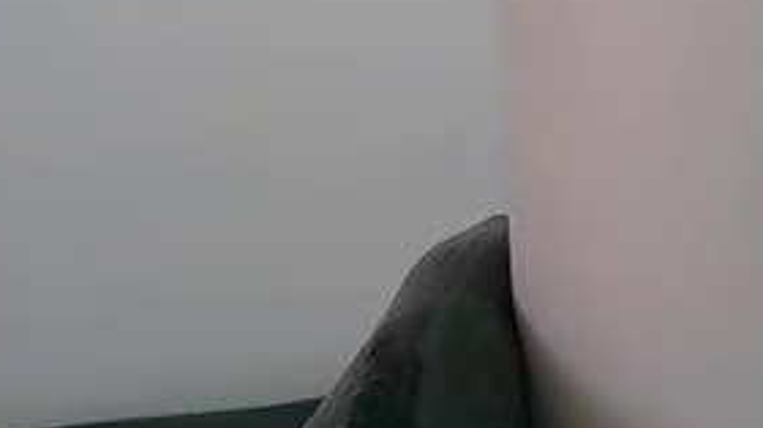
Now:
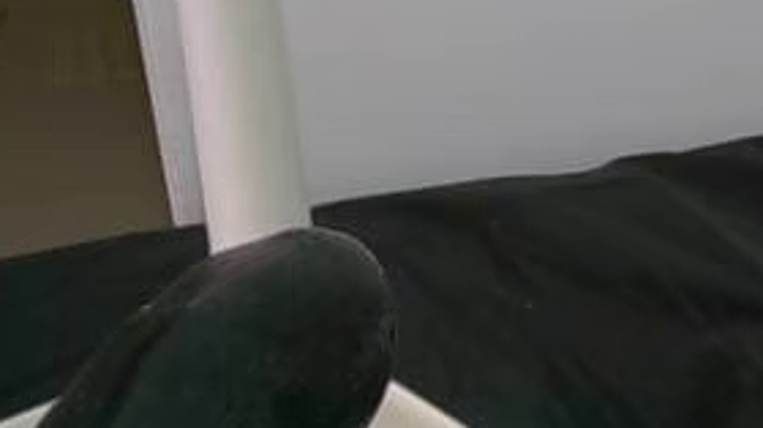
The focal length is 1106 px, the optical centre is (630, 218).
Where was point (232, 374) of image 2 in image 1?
on the gripper
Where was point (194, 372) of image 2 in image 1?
on the gripper
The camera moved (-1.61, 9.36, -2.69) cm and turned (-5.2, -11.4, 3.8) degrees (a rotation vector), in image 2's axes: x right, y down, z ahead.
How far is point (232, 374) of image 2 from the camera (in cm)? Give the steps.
Match in image 1: it moves with the camera, so can't triangulate
Depth ≈ 7.1 cm
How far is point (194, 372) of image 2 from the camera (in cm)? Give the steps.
Match in image 1: it moves with the camera, so can't triangulate
Depth ≈ 6.9 cm
